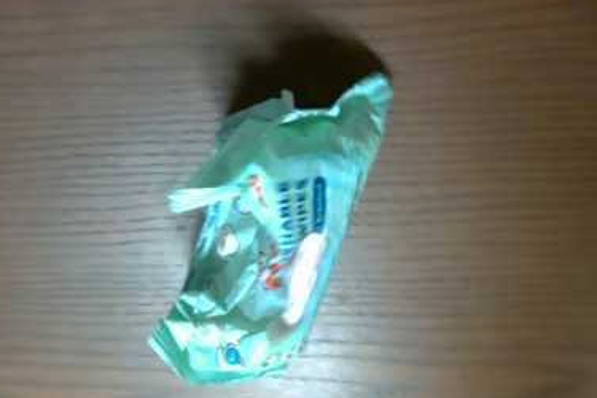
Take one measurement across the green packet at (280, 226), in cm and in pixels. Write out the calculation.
Real size: about 5.4 cm
Endpoints: (180, 189), (340, 248)
Size in the image = sqrt((340 - 180)^2 + (248 - 189)^2) = 171 px
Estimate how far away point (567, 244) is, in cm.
21.1
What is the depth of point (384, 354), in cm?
23.9
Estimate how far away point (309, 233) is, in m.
0.16
